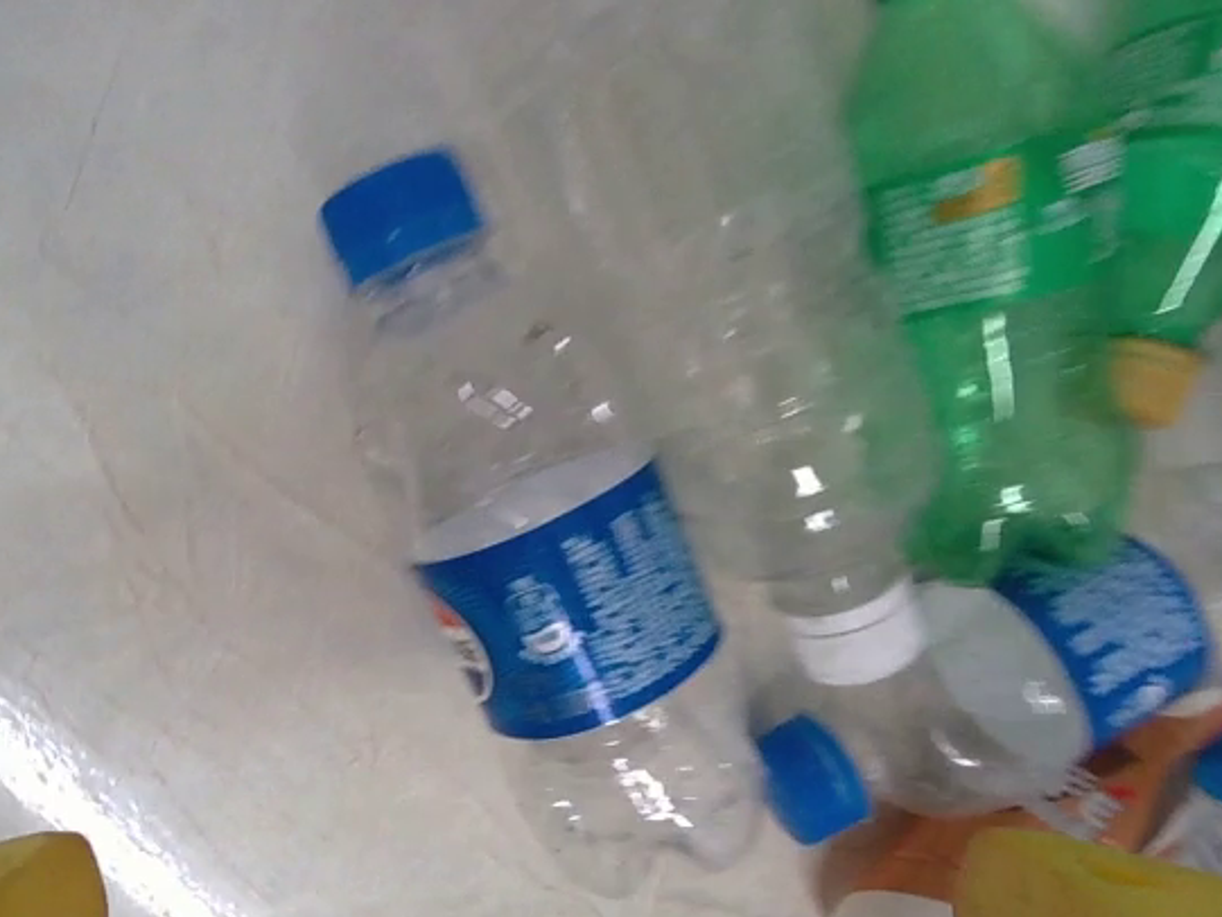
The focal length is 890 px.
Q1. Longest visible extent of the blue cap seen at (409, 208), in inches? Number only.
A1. 1.1

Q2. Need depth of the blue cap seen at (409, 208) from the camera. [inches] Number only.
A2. 6.4

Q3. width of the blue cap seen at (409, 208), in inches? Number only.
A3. 0.7

